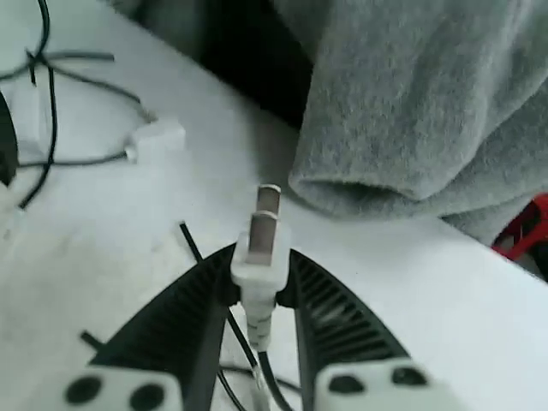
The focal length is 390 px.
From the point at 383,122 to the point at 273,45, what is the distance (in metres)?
0.193

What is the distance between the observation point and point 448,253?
0.431m

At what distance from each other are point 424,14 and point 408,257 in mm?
237

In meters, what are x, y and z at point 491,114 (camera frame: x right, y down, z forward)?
(0.164, -0.064, 0.287)

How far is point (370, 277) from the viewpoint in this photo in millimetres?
376

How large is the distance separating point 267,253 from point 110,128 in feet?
1.058

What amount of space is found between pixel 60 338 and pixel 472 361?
0.341 metres

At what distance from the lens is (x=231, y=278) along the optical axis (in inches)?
4.62

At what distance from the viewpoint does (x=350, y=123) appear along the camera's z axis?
30.6 cm

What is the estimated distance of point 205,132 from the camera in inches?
16.85

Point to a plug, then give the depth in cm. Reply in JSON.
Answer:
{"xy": [259, 249], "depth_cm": 11.7}

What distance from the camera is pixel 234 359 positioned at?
0.279m

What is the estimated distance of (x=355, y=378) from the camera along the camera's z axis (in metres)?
0.077

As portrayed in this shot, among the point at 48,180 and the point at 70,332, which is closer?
the point at 70,332

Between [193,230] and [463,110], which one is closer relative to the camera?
[463,110]

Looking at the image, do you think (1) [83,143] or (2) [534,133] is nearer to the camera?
(2) [534,133]

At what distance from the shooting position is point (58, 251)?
0.960 feet

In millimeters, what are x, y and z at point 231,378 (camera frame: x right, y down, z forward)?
(-26, 122, 270)
